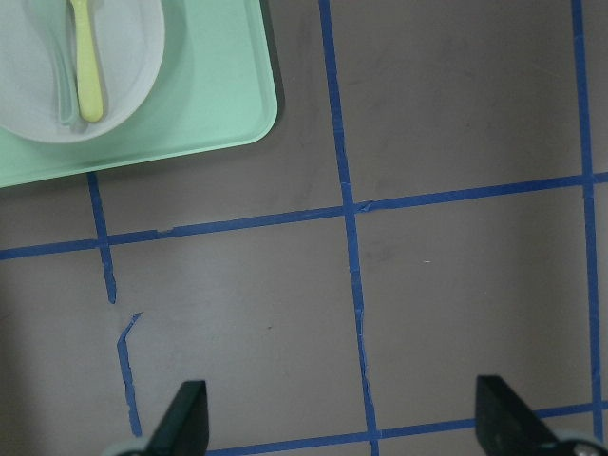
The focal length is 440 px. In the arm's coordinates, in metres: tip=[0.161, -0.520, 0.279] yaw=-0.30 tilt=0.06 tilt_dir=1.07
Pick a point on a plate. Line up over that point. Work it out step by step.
Plate: pixel (129, 26)
Spot straight below the gripper: (317, 273)
Error right in the image ≈ -0.170 m
Error up in the image ≈ 0.237 m
Image right, in the arm's axes = (cos(yaw), sin(yaw)) = (cos(-0.30), sin(-0.30)) = (0.955, -0.296)
Image up, in the arm's axes = (-sin(yaw), cos(yaw)) = (0.296, 0.955)
Move = error right · image right + error up · image up = -0.170 · (0.955, -0.296) + 0.237 · (0.296, 0.955) = (-0.092, 0.277) m
Goal = tip + move = (0.161, -0.520) + (-0.092, 0.277) = (0.069, -0.243) m
Length of the move = √((-0.092)² + 0.277²) = 0.292 m
Lined up already (within 0.02 m)? 0.292 ≥ 0.02, so no
